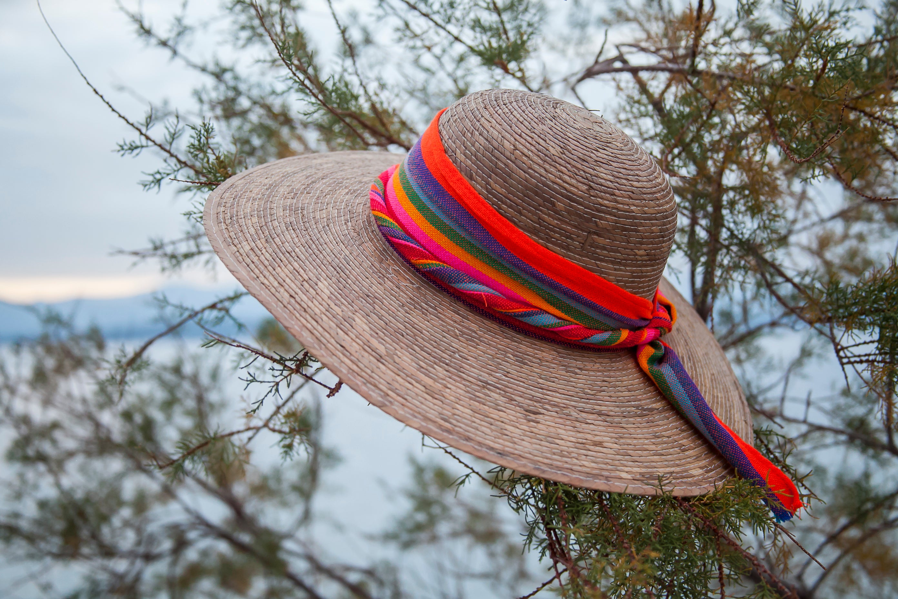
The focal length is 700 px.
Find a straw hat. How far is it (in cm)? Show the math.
Location: (460, 346)
Opposite edges: (231, 179), (747, 418)
Size in the image = sqrt((747 - 231)^2 + (418 - 179)^2) = 569 px
Real size ≈ 39.3 cm
Depth = focal length * real size / size in the image = 700 * 39.3 / 569 = 48.3 cm
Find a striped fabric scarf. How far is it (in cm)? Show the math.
Location: (543, 291)
Opposite edges: (385, 172), (798, 499)
Size in the image = sqrt((798 - 385)^2 + (499 - 172)^2) = 527 px
Real size ≈ 37.5 cm
Depth = focal length * real size / size in the image = 700 * 37.5 / 527 = 49.8 cm
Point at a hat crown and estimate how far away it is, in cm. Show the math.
Location: (567, 182)
Opposite edges: (455, 103), (667, 254)
Size in the image = sqrt((667 - 455)^2 + (254 - 103)^2) = 260 px
Real size ≈ 18.2 cm
Depth = focal length * real size / size in the image = 700 * 18.2 / 260 = 49.0 cm
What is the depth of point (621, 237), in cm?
49.4
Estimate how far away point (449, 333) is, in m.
0.479
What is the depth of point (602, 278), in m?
0.499
